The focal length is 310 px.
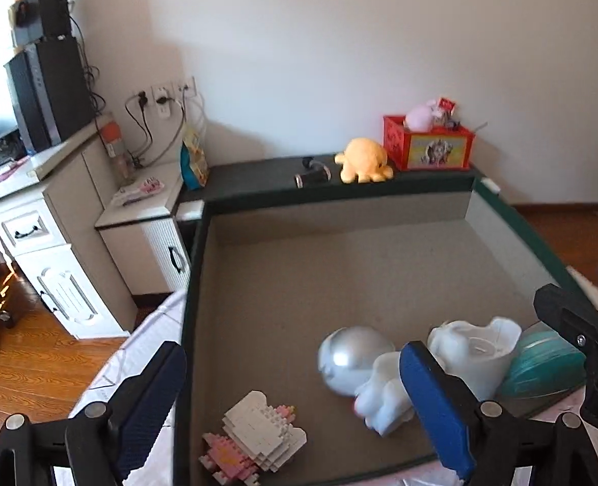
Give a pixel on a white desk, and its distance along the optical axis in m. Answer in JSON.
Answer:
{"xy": [43, 209], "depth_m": 0.665}

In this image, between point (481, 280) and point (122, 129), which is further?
point (122, 129)

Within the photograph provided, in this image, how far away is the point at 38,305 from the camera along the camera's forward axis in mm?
1187

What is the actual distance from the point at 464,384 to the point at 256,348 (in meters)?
0.159

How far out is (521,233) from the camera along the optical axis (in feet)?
0.755

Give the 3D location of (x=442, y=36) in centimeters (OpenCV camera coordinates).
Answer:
(59.5, -85.7, 99.1)

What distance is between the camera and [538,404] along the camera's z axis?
0.491 feet

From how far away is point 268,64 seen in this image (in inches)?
40.40

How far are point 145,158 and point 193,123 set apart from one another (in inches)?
9.72

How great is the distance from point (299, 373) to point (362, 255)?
13.0cm

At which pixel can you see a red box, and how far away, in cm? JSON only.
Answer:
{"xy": [431, 144], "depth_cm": 107.2}

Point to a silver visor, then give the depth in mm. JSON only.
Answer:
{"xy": [364, 373], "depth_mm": 157}

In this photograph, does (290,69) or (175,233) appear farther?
(290,69)

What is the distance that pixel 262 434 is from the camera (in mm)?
144

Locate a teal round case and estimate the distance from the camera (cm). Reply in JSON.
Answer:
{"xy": [547, 362], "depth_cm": 14.3}

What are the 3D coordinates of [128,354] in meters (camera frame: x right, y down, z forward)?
(-0.137, 0.088, 0.214)

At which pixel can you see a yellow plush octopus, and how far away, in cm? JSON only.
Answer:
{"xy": [364, 161], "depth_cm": 99.6}

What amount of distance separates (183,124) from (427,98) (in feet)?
3.300

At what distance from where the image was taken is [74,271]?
0.820 m

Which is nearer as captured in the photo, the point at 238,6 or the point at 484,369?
the point at 484,369

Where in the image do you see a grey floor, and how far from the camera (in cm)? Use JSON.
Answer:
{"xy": [297, 281], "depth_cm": 26.3}

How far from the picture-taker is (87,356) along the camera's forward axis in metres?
0.978

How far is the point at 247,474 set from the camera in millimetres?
132
